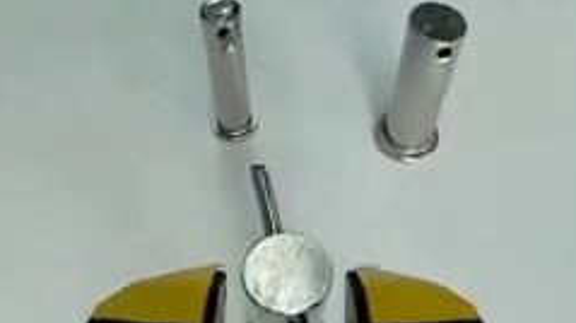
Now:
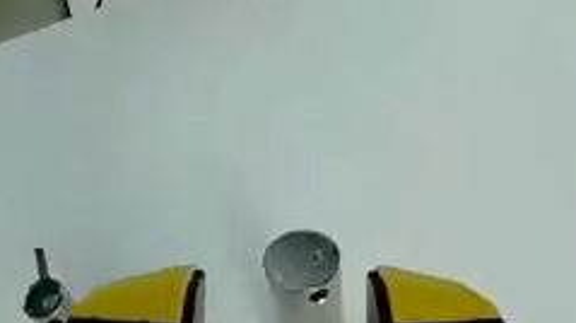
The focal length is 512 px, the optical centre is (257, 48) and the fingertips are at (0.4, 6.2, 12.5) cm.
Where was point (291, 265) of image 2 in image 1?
[431, 20]
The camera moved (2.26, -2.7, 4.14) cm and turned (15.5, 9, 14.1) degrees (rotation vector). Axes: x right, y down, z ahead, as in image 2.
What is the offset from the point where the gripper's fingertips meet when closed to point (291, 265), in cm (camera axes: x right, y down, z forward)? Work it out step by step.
Match in image 1: (431, 20)
Lens distortion: too large to triangulate
Estimated depth ≈ 11.8 cm
Right of the camera ≈ 0.8 cm
Down from the camera ≈ 5.4 cm
Offset = (right, down, depth) - fingertips = (0.8, 5.4, 11.8) - (0.4, 6.2, 12.5) = (0.4, -0.8, -0.7) cm
Between the fingers? yes
